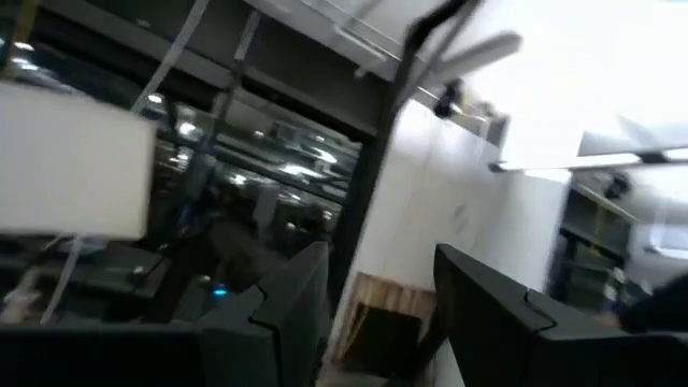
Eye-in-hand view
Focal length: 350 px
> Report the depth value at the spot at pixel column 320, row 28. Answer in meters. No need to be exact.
3.4
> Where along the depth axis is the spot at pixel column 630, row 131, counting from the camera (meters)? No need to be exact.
3.0
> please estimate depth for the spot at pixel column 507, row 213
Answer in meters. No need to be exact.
3.8
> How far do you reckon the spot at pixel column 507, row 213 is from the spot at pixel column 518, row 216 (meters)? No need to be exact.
0.1
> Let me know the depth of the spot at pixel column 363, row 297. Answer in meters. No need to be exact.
4.0
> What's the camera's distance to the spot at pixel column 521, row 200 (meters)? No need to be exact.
3.7
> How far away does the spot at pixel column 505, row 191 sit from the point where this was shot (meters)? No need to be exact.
3.9
